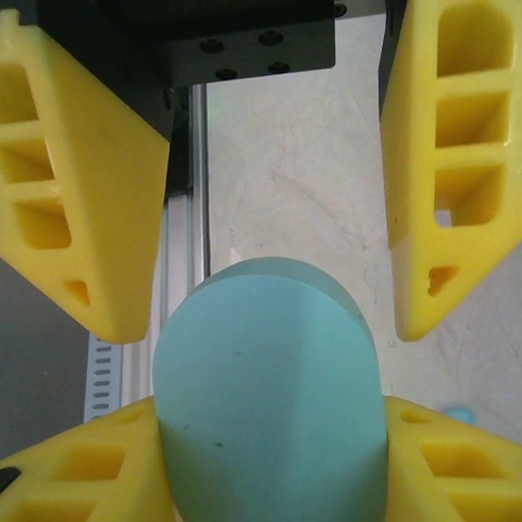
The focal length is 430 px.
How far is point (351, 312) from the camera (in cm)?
7.3
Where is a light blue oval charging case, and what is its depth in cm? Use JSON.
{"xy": [268, 380], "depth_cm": 7.1}
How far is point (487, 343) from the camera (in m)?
0.34
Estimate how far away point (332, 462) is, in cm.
7.1
